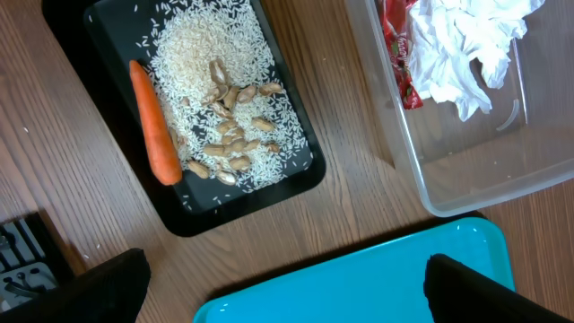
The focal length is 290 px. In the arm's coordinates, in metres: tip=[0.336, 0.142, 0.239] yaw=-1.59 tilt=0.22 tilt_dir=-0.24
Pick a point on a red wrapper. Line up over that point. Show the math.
Red wrapper: pixel (399, 30)
Going straight down, the gripper lands at: (277, 141)
Gap right in the picture ≈ 0.113 m
Gap up in the picture ≈ 0.111 m
Picture right, in the arm's axes = (cos(yaw), sin(yaw)) = (cos(-1.59), sin(-1.59)) = (-0.019, -1.000)
Picture up, in the arm's axes = (-sin(yaw), cos(yaw)) = (1.000, -0.019)
Move = gap right × picture right + gap up × picture up = 0.113 × (-0.019, -1.000) + 0.111 × (1.000, -0.019) = (0.109, -0.115) m
Target = tip + move = (0.336, 0.142) + (0.109, -0.115) = (0.445, 0.027) m
Length of the move = √(0.109² + (-0.115)²) = 0.158 m
Lined up before the move (within 0.02 m)? 0.158 ≥ 0.02, so no
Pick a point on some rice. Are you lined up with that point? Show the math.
Rice: pixel (212, 30)
Going straight down, the gripper lands at: (277, 141)
Gap right in the picture ≈ -0.067 m
Gap up in the picture ≈ 0.116 m
Picture right, in the arm's axes = (cos(yaw), sin(yaw)) = (cos(-1.59), sin(-1.59)) = (-0.019, -1.000)
Picture up, in the arm's axes = (-sin(yaw), cos(yaw)) = (1.000, -0.019)
Move = gap right × picture right + gap up × picture up = -0.067 × (-0.019, -1.000) + 0.116 × (1.000, -0.019) = (0.117, 0.065) m
Target = tip + move = (0.336, 0.142) + (0.117, 0.065) = (0.453, 0.207) m
Length of the move = √(0.117² + 0.065²) = 0.134 m
Lined up (within 0.02 m)? 0.134 ≥ 0.02, so no
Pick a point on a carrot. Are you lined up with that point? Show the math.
Carrot: pixel (162, 153)
Going straight down, the gripper lands at: (277, 141)
Gap right in the picture ≈ -0.122 m
Gap up in the picture ≈ -0.010 m
Picture right, in the arm's axes = (cos(yaw), sin(yaw)) = (cos(-1.59), sin(-1.59)) = (-0.019, -1.000)
Picture up, in the arm's axes = (-sin(yaw), cos(yaw)) = (1.000, -0.019)
Move = gap right × picture right + gap up × picture up = -0.122 × (-0.019, -1.000) + (-0.010) × (1.000, -0.019) = (-0.008, 0.122) m
Target = tip + move = (0.336, 0.142) + (-0.008, 0.122) = (0.328, 0.264) m
Length of the move = √((-0.008)² + 0.122²) = 0.122 m
Lined up (within 0.02 m)? 0.122 ≥ 0.02, so no
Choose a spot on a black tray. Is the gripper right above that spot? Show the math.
Black tray: pixel (70, 14)
Going straight down, the gripper lands at: (277, 141)
Gap right in the picture ≈ -0.205 m
Gap up in the picture ≈ 0.128 m
Picture right, in the arm's axes = (cos(yaw), sin(yaw)) = (cos(-1.59), sin(-1.59)) = (-0.019, -1.000)
Picture up, in the arm's axes = (-sin(yaw), cos(yaw)) = (1.000, -0.019)
Move = gap right × picture right + gap up × picture up = -0.205 × (-0.019, -1.000) + 0.128 × (1.000, -0.019) = (0.132, 0.203) m
Target = tip + move = (0.336, 0.142) + (0.132, 0.203) = (0.468, 0.345) m
Length of the move = √(0.132² + 0.203²) = 0.242 m
Lined up (within 0.02 m)? 0.242 ≥ 0.02, so no
